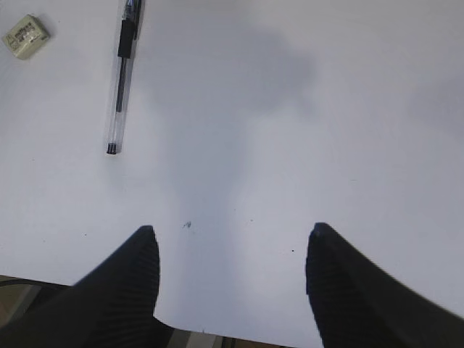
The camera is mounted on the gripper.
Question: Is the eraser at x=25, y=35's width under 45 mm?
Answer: yes

